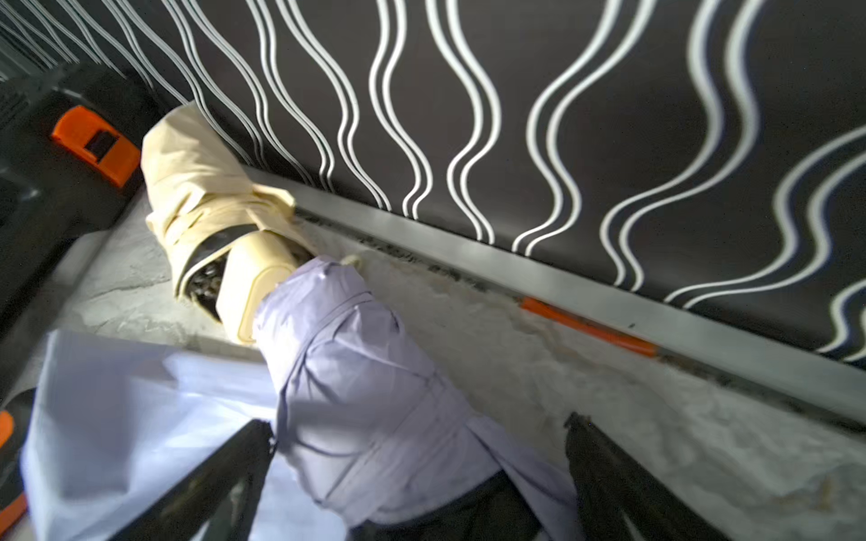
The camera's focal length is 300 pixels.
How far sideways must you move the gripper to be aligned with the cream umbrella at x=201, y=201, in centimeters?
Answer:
left 12.0 cm
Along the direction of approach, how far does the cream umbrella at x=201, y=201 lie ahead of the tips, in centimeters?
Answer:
9.8 cm
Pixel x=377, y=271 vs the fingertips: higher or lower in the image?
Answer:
higher
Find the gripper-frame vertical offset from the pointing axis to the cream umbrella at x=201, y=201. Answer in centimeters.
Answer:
up 4.3 cm
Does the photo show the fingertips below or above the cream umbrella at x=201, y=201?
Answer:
below
